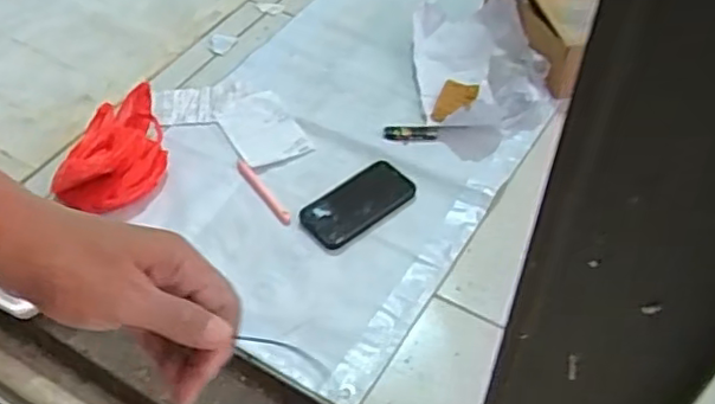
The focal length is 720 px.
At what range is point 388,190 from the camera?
1.006m

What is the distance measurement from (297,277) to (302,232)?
0.069 m

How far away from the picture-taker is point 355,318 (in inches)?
34.76

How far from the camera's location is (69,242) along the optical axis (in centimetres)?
36.0

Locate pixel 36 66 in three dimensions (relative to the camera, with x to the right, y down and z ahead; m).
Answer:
(-0.544, -0.228, 1.225)

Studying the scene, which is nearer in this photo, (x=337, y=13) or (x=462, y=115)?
(x=462, y=115)

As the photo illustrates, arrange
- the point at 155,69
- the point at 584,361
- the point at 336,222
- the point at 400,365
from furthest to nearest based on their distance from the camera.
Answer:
the point at 155,69
the point at 336,222
the point at 400,365
the point at 584,361

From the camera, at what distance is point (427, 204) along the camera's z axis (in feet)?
3.239

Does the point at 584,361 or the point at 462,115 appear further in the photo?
the point at 462,115

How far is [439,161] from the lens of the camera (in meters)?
1.047

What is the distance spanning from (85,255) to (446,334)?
0.575 metres

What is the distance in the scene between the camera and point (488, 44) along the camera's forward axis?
1.141m

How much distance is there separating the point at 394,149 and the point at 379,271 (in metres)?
0.217

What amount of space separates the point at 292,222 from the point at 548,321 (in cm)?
61.9

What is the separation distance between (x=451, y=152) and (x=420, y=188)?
0.301 ft

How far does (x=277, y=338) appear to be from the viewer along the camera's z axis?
85.8 cm

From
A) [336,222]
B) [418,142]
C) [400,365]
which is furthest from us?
[418,142]

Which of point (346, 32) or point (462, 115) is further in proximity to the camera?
point (346, 32)

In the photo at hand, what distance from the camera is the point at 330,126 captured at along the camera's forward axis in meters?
1.103

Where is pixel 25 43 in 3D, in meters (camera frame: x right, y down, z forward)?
(-0.576, -0.275, 1.256)

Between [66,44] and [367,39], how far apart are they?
522 millimetres

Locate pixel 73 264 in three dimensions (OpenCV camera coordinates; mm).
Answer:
(-141, 31, 359)

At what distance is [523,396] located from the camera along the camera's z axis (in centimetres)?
46.0
